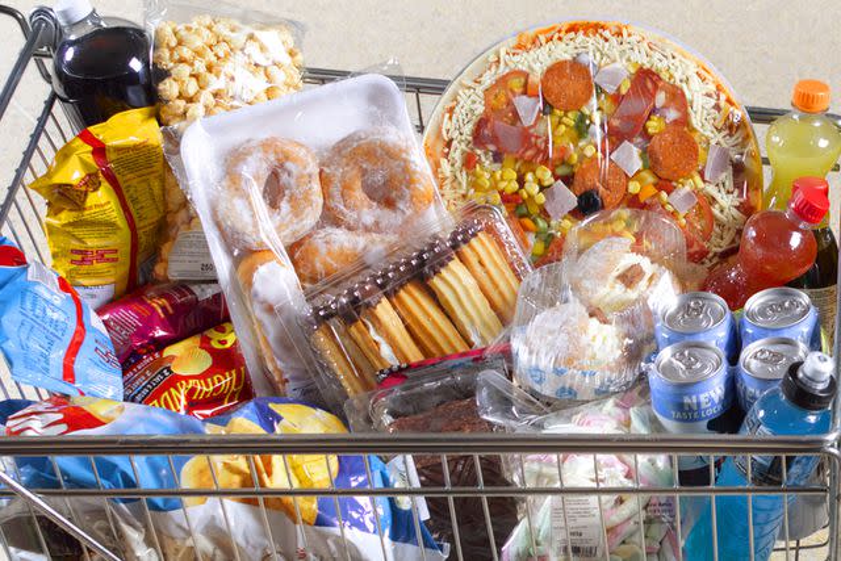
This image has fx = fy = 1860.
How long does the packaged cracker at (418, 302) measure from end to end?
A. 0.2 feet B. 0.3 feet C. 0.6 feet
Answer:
C.
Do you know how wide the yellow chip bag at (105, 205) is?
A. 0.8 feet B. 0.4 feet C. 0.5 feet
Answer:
C.
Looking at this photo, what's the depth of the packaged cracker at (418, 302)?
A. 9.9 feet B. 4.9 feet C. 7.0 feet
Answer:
B.
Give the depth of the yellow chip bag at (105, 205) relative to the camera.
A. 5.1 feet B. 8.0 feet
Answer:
A.
